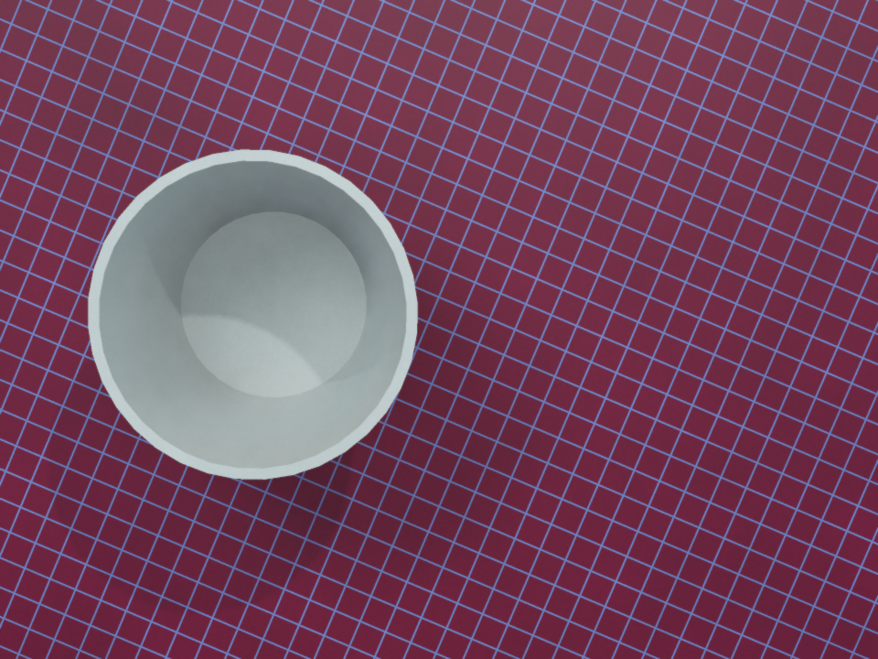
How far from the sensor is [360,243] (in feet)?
2.080

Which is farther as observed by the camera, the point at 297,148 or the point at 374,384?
the point at 297,148

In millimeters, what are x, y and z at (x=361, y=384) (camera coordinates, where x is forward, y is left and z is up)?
(624, 22, -16)

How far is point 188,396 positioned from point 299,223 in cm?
6.7

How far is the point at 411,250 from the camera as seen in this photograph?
2.185 ft

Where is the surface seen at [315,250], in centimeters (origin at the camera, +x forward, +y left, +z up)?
(66.2, 3.8, 2.4)

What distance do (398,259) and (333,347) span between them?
8.2 centimetres

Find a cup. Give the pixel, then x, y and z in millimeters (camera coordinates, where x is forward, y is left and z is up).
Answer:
[252,314], at (663, 57, 5)

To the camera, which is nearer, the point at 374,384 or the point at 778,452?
the point at 374,384

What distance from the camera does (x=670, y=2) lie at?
662 millimetres

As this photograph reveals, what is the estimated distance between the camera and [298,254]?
26.07 inches

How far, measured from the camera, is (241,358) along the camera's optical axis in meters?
0.664

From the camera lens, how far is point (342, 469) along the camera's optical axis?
669mm

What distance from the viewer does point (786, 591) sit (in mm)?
671

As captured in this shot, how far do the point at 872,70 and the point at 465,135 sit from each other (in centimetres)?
12.6

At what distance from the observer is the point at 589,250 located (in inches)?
26.22

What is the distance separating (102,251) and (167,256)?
0.051 m

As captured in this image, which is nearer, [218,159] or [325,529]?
[218,159]
